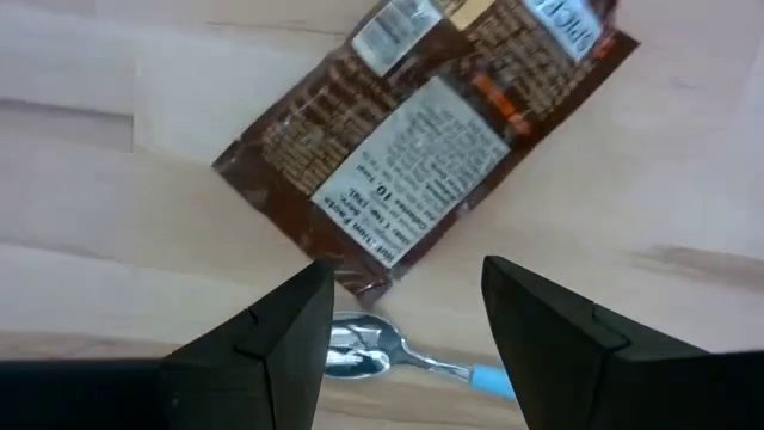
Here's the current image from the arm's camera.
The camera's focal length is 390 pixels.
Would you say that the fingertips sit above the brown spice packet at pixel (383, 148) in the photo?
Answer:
No
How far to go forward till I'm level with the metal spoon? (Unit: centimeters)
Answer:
3.4
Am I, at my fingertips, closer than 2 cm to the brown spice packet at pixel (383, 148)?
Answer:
No
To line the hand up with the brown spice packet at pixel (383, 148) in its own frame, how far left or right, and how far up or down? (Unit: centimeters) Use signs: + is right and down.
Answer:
[-1.0, -2.9]
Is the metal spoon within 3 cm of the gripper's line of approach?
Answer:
No
